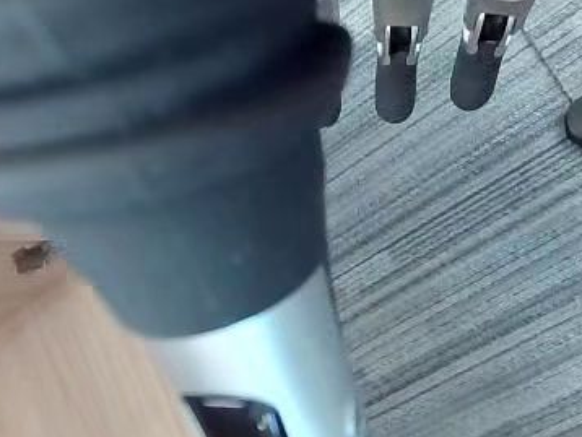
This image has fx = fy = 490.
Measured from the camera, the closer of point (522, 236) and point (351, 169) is point (522, 236).
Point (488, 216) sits fifty-six centimetres from the camera.
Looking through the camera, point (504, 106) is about fifty-six centimetres away.
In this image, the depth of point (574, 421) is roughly fifty-one centimetres.
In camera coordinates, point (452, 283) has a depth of fifty-seven centimetres.
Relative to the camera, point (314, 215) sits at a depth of five centimetres.
